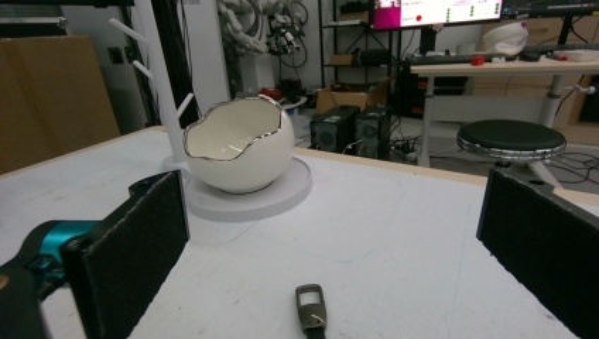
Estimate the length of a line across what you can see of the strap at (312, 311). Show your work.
Physical size ≈ 1.9 cm
Edge pixels: (298, 313), (325, 310)
Size in the image = sqrt((325 - 298)^2 + (313 - 310)^2) = 27 px
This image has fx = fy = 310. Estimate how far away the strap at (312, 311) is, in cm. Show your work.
Depth = focal length * physical size / size in the image = 310 * 1.9 / 27 = 21.8 cm
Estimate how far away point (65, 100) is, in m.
1.709
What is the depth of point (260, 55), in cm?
315.4
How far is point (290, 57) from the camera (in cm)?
366.6
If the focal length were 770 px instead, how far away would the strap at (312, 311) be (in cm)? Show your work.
Depth = focal length * physical size / size in the image = 770 * 1.9 / 27 = 54.2 cm
